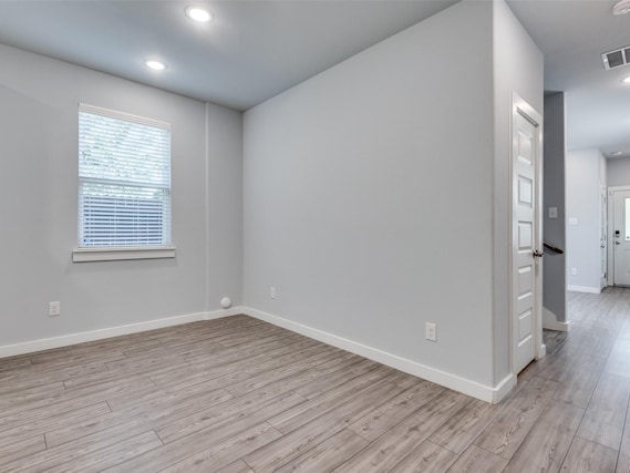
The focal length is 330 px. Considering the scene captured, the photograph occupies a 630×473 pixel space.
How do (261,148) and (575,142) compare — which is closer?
(261,148)

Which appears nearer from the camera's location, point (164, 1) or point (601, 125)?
point (164, 1)

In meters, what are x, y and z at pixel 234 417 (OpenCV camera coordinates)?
(-0.49, 1.09, 1.98)

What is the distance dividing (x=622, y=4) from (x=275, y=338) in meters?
3.83

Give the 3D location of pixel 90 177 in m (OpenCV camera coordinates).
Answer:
(-2.24, -0.58, 3.29)

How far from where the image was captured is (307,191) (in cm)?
351

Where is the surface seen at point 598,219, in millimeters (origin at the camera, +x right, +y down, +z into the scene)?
(5095, -298, 5893)

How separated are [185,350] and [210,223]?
165 cm

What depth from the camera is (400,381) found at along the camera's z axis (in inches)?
95.9

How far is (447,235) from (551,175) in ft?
7.70

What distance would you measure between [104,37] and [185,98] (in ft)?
4.07

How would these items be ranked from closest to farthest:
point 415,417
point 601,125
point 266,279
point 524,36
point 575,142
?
1. point 415,417
2. point 524,36
3. point 266,279
4. point 601,125
5. point 575,142

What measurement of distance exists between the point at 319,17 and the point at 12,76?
2744mm

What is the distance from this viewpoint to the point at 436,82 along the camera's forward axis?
7.89 ft

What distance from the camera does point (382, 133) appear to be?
9.03 ft

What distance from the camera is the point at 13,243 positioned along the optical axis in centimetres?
291

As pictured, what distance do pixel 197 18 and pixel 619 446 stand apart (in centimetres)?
375

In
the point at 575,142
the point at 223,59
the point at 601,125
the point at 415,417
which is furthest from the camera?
the point at 575,142

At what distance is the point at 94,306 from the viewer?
333cm

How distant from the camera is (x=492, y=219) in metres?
2.13

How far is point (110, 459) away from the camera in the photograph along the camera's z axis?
1.62 metres

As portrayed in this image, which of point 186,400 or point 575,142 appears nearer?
point 186,400

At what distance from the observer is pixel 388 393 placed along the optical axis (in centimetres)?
226
